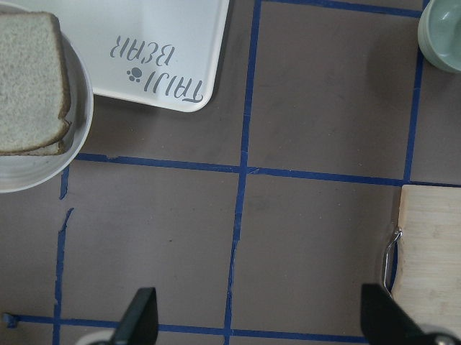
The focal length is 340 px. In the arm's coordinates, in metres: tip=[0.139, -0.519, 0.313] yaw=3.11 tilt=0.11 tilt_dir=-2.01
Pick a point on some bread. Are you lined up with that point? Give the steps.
Bread: pixel (34, 82)
Going straight down, the gripper lands at: (231, 211)
Offset right in the image ≈ -0.189 m
Offset up in the image ≈ 0.144 m
Image right, in the arm's axes = (cos(yaw), sin(yaw)) = (cos(3.11), sin(3.11)) = (-1.000, 0.032)
Image up, in the arm's axes = (-sin(yaw), cos(yaw)) = (-0.032, -1.000)
Move = offset right × image right + offset up × image up = -0.189 × (-1.000, 0.032) + 0.144 × (-0.032, -1.000) = (0.184, -0.150) m
New position = tip + move = (0.139, -0.519) + (0.184, -0.150) = (0.323, -0.669) m
Length of the move = √(0.184² + (-0.150)²) = 0.237 m
Lined up (within 0.02 m)? 0.237 ≥ 0.02, so no
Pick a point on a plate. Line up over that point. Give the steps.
Plate: pixel (21, 172)
Going straight down, the gripper lands at: (231, 211)
Offset right in the image ≈ -0.230 m
Offset up in the image ≈ 0.061 m
Image right, in the arm's axes = (cos(yaw), sin(yaw)) = (cos(3.11), sin(3.11)) = (-1.000, 0.032)
Image up, in the arm's axes = (-sin(yaw), cos(yaw)) = (-0.032, -1.000)
Move = offset right × image right + offset up × image up = -0.230 × (-1.000, 0.032) + 0.061 × (-0.032, -1.000) = (0.228, -0.068) m
New position = tip + move = (0.139, -0.519) + (0.228, -0.068) = (0.367, -0.587) m
Length of the move = √(0.228² + (-0.068)²) = 0.238 m
Lined up before the move (within 0.02 m)? 0.238 ≥ 0.02, so no
